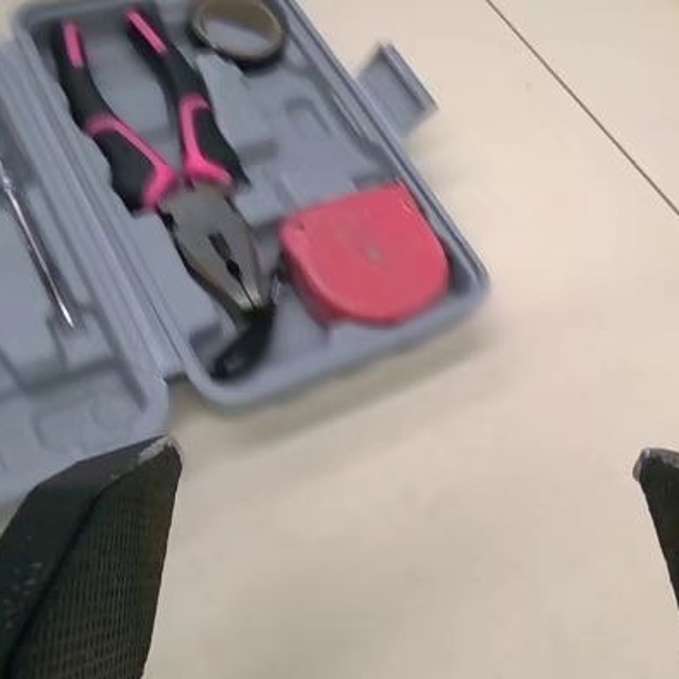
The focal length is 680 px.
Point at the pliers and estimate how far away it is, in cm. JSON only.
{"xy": [191, 196], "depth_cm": 24.8}
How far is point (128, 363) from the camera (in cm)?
21.4
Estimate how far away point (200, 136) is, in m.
0.256
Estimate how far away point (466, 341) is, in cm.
26.4
